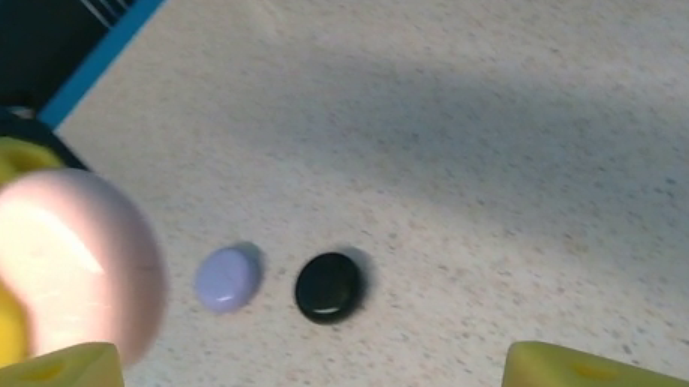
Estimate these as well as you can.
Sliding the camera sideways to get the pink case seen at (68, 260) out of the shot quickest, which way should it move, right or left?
right
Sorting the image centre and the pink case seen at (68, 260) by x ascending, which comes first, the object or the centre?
the object
